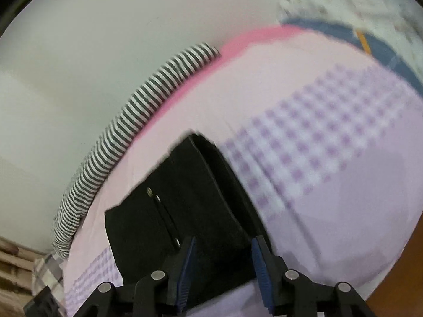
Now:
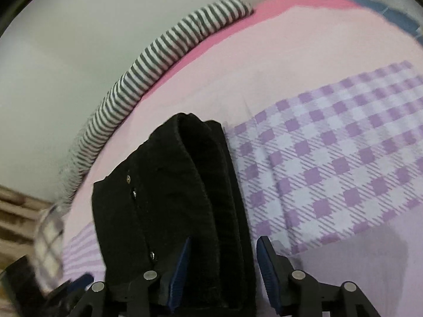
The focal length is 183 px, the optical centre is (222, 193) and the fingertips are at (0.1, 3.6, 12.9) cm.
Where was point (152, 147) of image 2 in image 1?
[174, 160]
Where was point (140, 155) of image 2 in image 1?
[161, 169]
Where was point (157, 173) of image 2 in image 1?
[179, 180]
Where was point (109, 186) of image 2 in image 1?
[128, 204]
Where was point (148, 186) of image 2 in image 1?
[172, 192]
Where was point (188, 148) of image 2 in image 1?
[203, 156]
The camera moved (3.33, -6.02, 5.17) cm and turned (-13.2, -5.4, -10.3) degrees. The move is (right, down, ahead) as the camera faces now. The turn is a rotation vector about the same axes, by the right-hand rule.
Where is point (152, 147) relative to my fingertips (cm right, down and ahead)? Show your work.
Same point in image 1: (174, 160)
Lens distortion: small
Corrected for the turn = (174, 160) rotated by (13.2, 5.4, 10.3) degrees = (200, 108)
Disparity in x = 200 - 152 = 48 px
Pixels from centre = 200 - 222 = -22 px
Depth = (focal length × move right - pixels from centre × move ahead) / disparity = (183 × 3.33 - (-22) × 5.17) / 48 = (609.39 - (-113.74)) / 48 = 723.13 / 48 = 15.1 cm
Right of the camera ≈ -6.2 cm
Down from the camera ≈ -4.2 cm
From the fingertips = (right, down, depth) - fingertips = (-6.2, -4.2, 15.1) - (0.1, 3.6, 12.9) = (-6.3, -7.8, 2.2) cm
Between the fingers? no
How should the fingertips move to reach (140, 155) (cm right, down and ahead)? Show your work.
Same point in image 1: (161, 169)
Lens distortion: too large to triangulate
Estimated depth ≈ 16.7 cm
Right of the camera ≈ -8.3 cm
Down from the camera ≈ -3.8 cm
From the fingertips = (right, down, depth) - fingertips = (-8.3, -3.8, 16.7) - (0.1, 3.6, 12.9) = (-8.4, -7.4, 3.8) cm
Between the fingers? no
